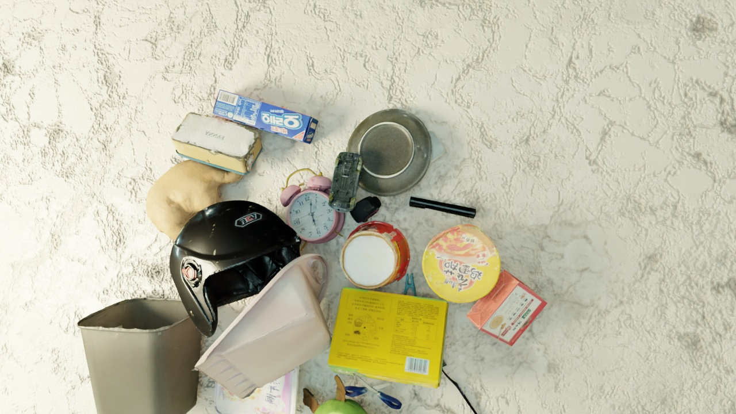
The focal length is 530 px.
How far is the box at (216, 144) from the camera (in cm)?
108.3
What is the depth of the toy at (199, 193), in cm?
110.1
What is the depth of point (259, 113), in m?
1.05
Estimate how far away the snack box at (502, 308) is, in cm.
99.2
